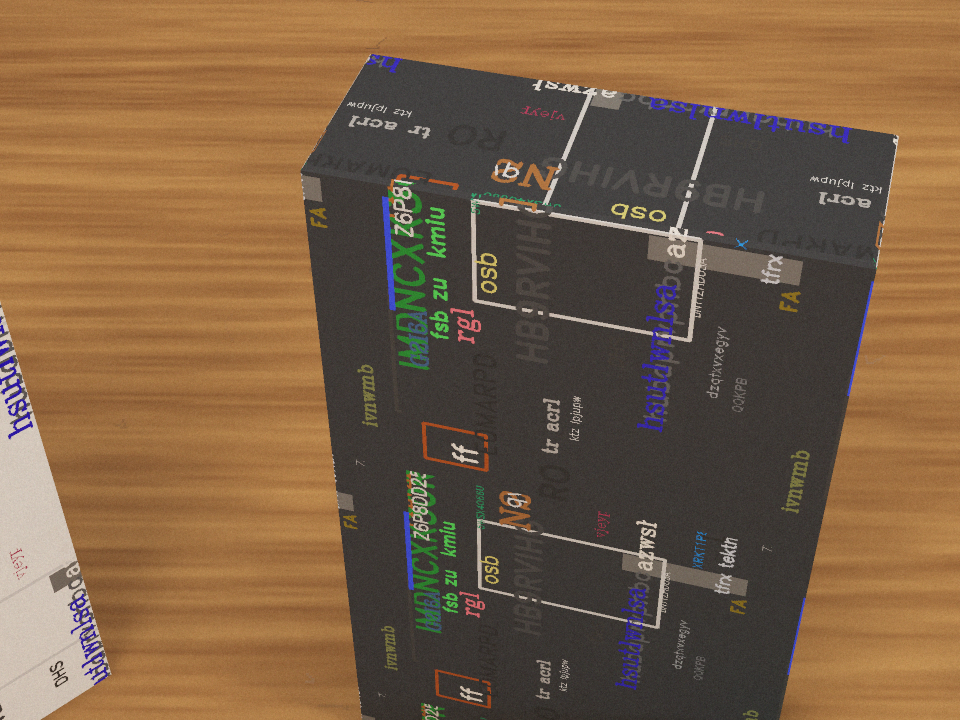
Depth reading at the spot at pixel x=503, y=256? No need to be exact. I'd estimate 0.26 metres.
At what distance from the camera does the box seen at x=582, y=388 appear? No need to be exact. It's about 0.27 metres away.
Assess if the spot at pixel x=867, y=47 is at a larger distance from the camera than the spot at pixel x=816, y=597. yes
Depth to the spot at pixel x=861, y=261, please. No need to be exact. Looks like 0.24 metres.
